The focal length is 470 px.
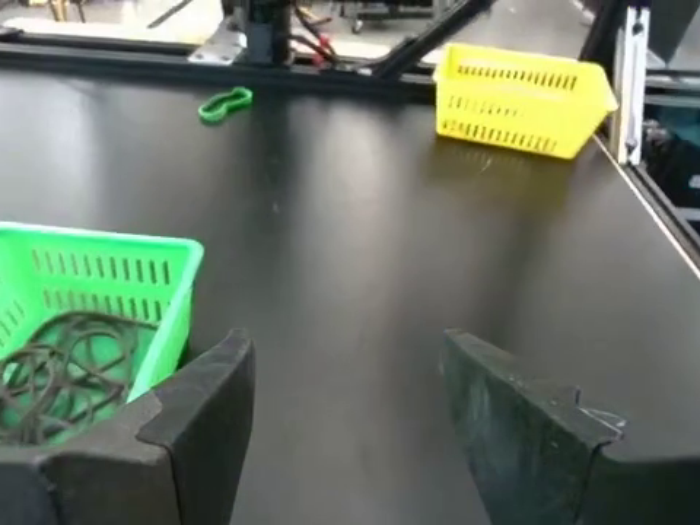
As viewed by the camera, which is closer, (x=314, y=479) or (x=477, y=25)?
(x=314, y=479)

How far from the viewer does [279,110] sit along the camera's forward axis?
476 millimetres

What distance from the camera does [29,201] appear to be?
32.4 centimetres

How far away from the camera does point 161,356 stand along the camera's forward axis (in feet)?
0.581

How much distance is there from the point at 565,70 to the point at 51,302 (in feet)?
1.687

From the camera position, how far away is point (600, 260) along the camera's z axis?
333 mm

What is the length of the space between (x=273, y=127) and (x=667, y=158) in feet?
1.495

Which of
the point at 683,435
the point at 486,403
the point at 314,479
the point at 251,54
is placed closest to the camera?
the point at 486,403

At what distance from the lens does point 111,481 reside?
0.133 feet

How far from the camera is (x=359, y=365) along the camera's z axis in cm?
24.3

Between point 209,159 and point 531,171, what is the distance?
0.279 m

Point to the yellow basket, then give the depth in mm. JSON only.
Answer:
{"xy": [519, 99], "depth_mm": 429}

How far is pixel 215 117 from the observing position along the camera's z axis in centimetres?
45.1

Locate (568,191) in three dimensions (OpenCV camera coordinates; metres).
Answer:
(0.176, -0.057, 0.401)

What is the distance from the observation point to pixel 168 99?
47.8 centimetres

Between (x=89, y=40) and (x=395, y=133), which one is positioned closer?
(x=395, y=133)

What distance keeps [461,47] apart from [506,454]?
0.504 m

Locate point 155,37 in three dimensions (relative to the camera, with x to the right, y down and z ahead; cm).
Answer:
(-24.6, -28.4, 57.5)
